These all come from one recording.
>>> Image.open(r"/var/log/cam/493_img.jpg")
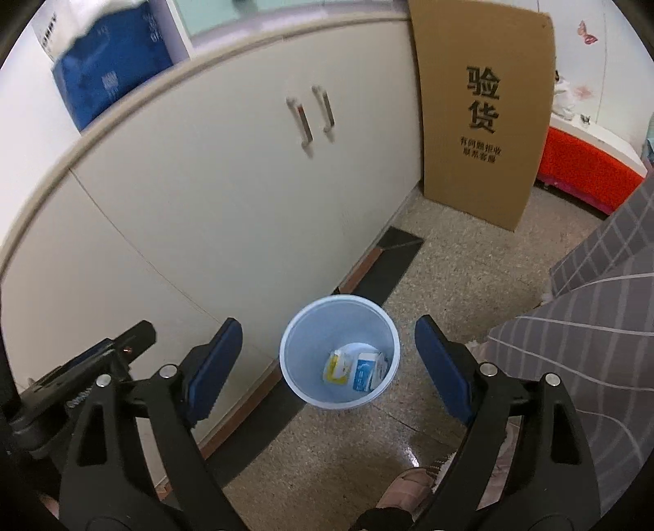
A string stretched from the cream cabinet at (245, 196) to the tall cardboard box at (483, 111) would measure 0.735 metres.
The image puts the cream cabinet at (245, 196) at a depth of 0.408 metres.
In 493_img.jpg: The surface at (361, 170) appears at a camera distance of 0.646 metres.
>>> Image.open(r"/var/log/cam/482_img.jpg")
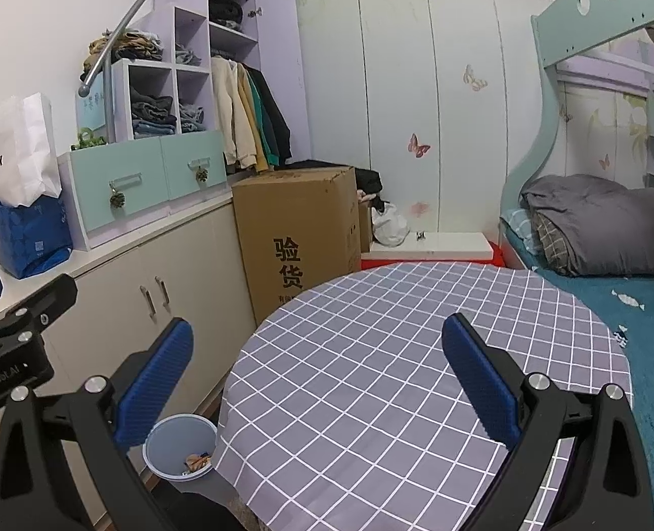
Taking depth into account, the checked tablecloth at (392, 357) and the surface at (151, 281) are 0.778 metres apart.
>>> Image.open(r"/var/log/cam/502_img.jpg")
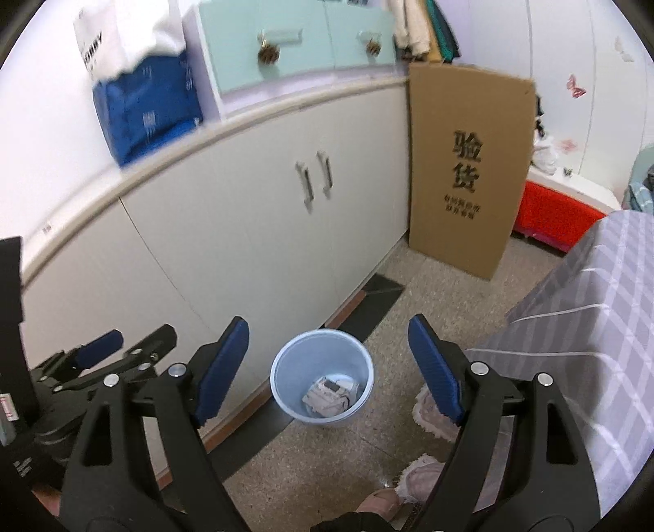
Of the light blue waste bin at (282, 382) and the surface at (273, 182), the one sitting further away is the light blue waste bin at (282, 382).
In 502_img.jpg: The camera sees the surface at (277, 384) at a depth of 0.553 metres.
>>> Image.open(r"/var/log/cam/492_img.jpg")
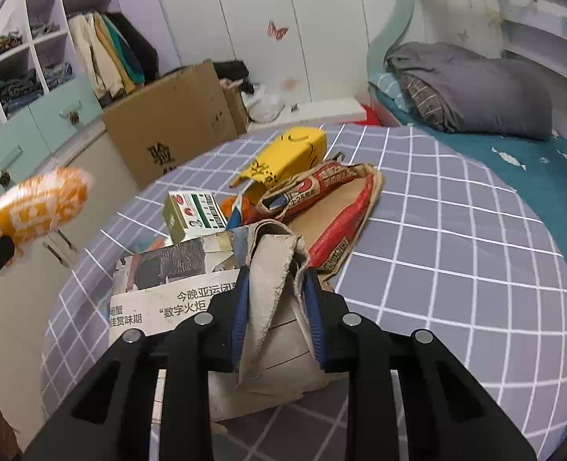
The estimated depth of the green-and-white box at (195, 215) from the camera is 0.184 metres.
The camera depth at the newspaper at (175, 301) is 0.118 metres.
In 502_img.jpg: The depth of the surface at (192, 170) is 0.355 metres.
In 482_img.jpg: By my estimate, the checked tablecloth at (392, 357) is 0.399 metres from the camera.
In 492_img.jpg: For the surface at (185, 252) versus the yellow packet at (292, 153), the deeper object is the yellow packet at (292, 153).
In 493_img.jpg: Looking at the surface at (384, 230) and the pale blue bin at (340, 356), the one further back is the surface at (384, 230).
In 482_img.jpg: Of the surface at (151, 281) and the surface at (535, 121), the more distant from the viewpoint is the surface at (535, 121).
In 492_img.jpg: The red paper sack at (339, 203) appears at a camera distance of 0.167 metres.
